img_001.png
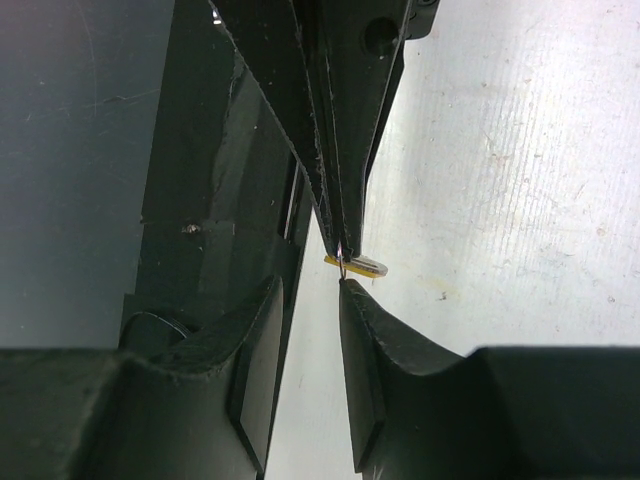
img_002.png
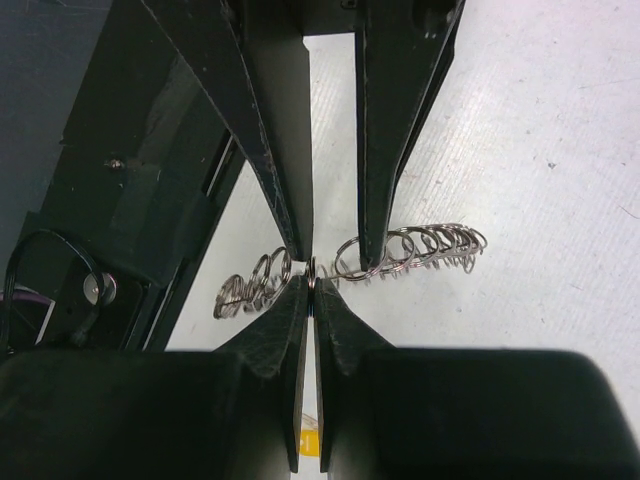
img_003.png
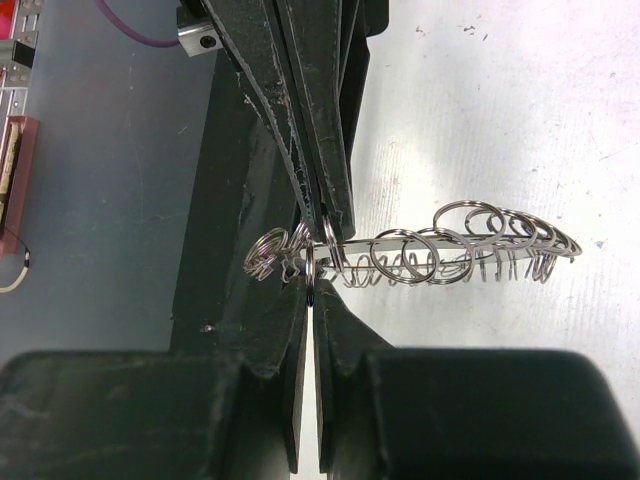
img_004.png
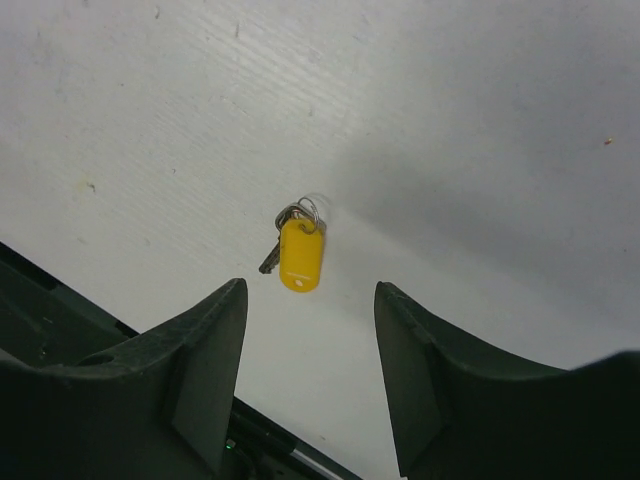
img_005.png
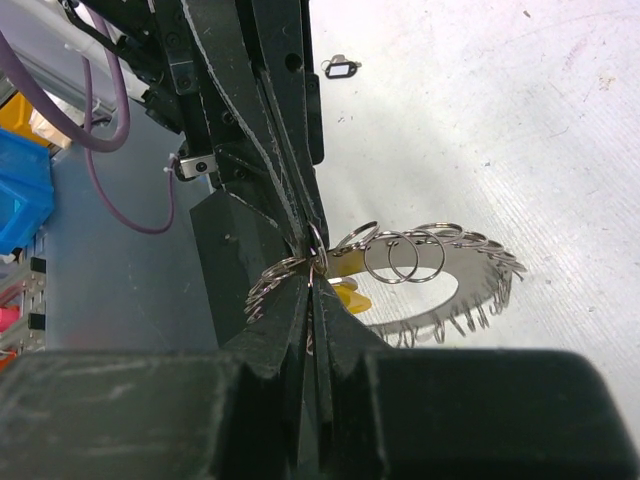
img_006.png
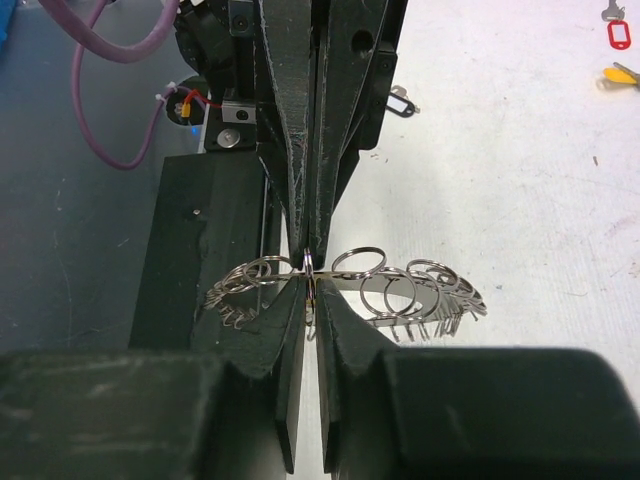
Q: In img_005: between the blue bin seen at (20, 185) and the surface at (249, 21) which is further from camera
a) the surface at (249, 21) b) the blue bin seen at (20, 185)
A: b
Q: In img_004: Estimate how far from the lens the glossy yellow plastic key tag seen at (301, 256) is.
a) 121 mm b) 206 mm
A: b
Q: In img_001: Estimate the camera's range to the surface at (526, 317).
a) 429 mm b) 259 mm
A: b
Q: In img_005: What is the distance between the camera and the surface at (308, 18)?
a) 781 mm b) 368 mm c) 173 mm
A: c
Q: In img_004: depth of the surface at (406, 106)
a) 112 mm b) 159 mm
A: b
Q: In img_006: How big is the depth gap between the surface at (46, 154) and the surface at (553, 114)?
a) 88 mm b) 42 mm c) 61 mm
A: a
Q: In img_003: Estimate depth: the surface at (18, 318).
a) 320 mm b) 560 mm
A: b
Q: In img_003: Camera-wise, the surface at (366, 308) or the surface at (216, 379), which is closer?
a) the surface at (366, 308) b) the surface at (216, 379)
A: b
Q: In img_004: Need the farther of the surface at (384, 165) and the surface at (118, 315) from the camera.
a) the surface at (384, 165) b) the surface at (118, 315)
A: b
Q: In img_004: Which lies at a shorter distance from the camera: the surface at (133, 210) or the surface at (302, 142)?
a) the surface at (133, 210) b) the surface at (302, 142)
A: b
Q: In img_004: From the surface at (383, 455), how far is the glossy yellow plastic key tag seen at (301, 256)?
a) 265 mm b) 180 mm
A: b
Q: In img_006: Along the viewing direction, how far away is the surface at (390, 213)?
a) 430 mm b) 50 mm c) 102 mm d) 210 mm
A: a
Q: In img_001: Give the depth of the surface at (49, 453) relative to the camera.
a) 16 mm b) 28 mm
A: b
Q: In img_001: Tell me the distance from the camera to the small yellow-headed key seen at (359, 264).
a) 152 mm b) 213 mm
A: a
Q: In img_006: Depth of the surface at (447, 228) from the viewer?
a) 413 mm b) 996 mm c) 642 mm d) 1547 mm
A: a
